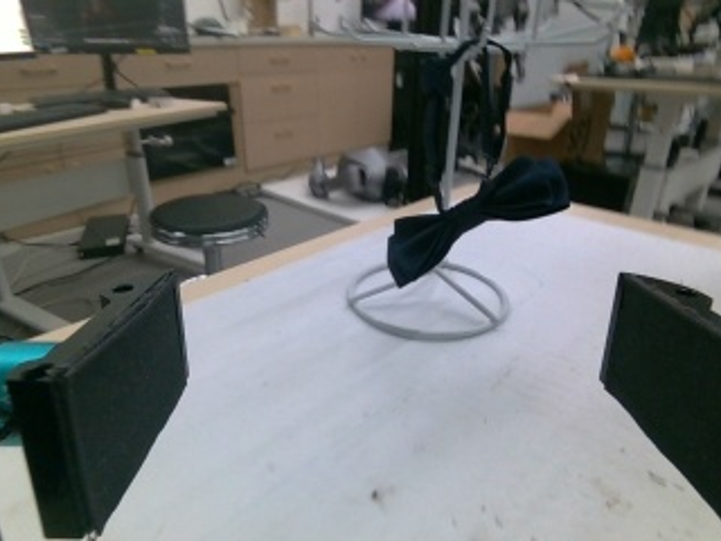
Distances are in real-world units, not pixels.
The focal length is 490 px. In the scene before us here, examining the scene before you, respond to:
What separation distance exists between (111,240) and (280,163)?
4.183 ft

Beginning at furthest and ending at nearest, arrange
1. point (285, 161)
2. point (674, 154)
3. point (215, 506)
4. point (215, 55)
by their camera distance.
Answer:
point (285, 161)
point (215, 55)
point (674, 154)
point (215, 506)

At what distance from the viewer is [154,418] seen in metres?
0.081

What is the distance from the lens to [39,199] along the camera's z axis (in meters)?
1.602

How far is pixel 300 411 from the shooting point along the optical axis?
30.0cm

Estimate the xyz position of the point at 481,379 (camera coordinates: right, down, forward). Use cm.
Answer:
(8.1, 7.3, 33.1)

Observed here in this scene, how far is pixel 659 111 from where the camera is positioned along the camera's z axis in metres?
1.834

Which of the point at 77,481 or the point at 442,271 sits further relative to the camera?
the point at 442,271

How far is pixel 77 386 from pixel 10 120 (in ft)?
4.841

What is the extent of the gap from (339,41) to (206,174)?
1.149m

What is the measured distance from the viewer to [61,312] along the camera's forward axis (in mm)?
1621

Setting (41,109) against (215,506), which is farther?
(41,109)

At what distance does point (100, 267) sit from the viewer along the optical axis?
194.5 cm

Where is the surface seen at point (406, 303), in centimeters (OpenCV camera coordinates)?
(3.9, 2.8, 42.4)

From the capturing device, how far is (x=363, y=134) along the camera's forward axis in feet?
11.458

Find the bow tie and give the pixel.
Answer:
(476, 219)

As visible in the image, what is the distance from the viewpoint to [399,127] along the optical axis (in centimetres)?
361.8

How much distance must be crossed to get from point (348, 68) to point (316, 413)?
3.216 meters
